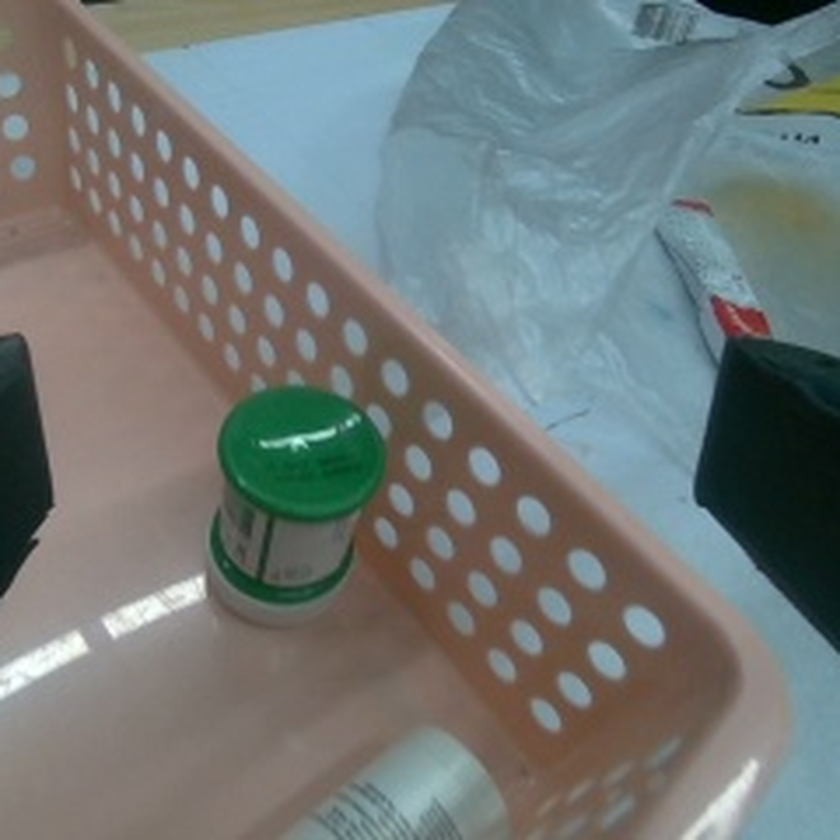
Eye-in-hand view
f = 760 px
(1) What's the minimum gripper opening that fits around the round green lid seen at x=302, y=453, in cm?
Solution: 3.8
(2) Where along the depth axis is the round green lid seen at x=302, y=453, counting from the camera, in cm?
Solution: 17.7
